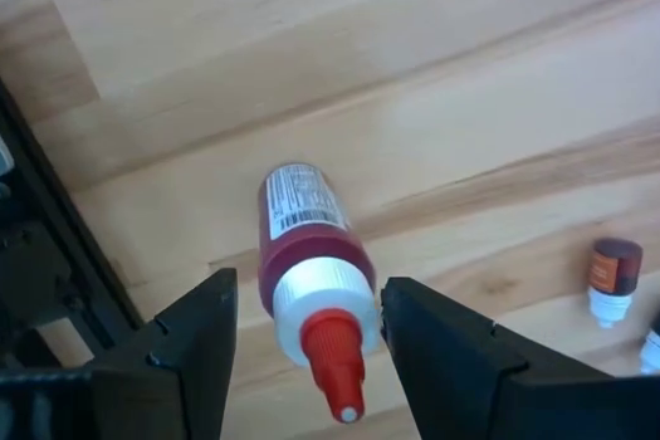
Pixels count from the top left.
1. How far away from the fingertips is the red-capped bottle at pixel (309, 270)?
0.013 m away.
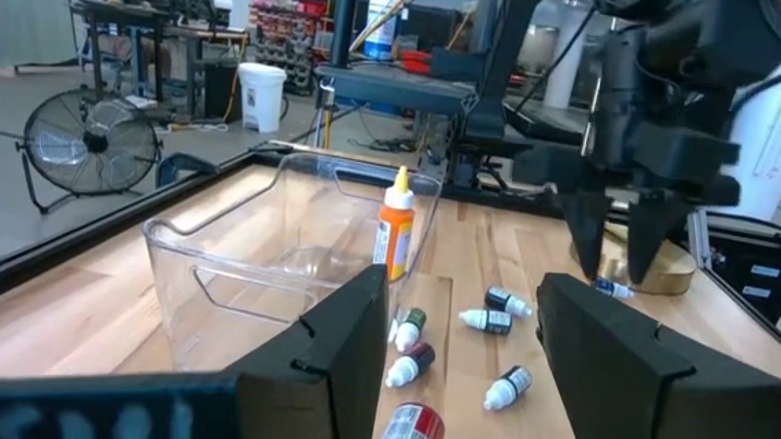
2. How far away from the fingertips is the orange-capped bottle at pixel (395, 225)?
0.243 m away.
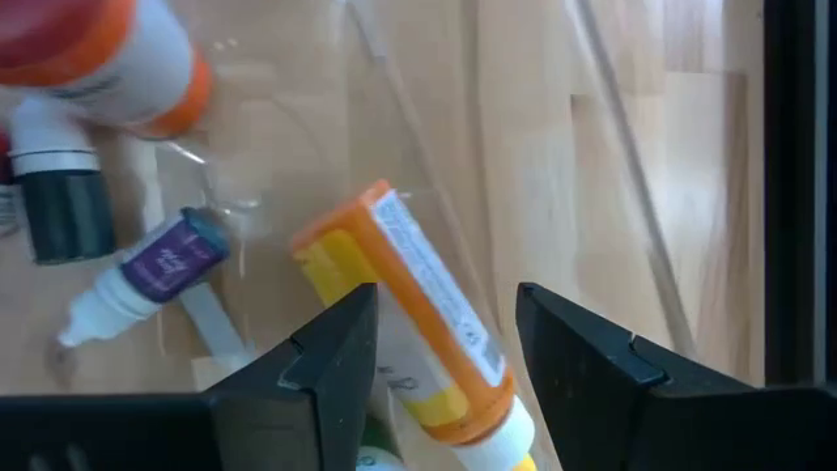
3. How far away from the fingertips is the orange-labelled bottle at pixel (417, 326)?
0.014 m away.
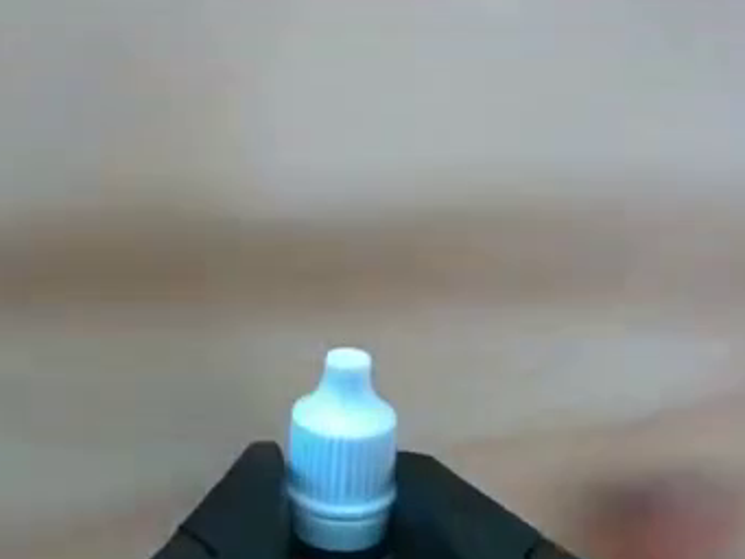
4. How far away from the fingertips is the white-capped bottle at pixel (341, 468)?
0.026 m away.
